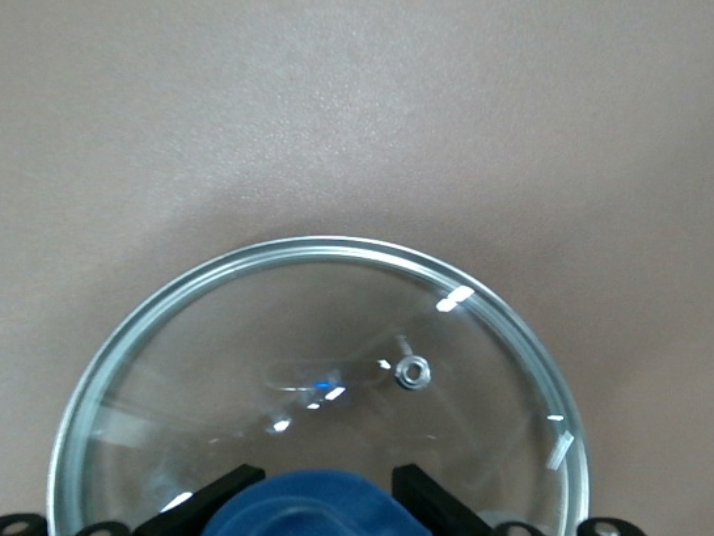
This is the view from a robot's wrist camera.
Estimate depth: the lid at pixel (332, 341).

170 mm

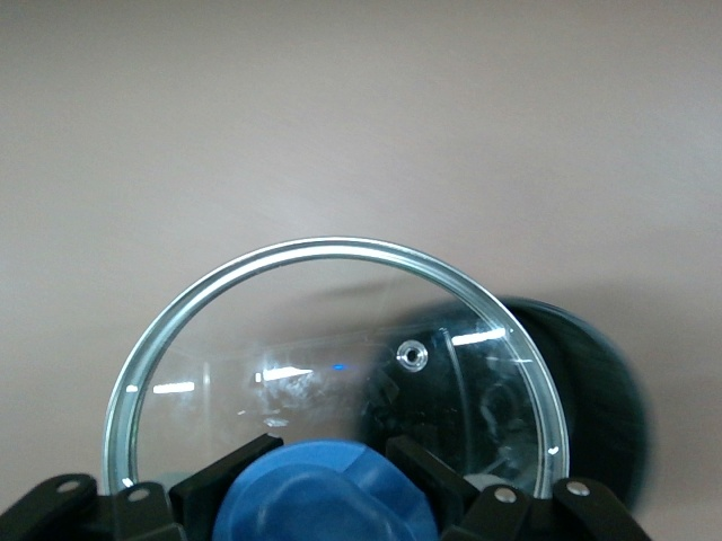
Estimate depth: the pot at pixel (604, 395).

290 mm

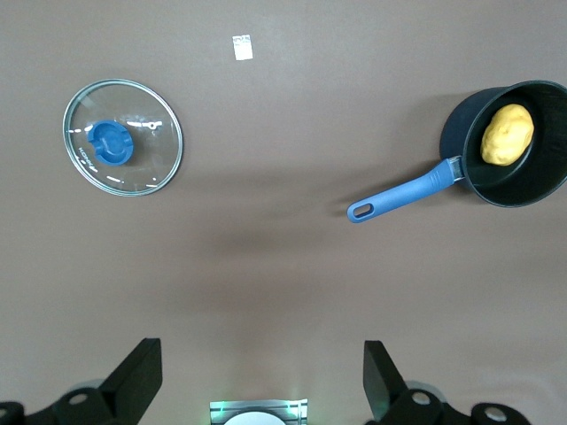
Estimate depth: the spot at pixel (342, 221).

569 mm

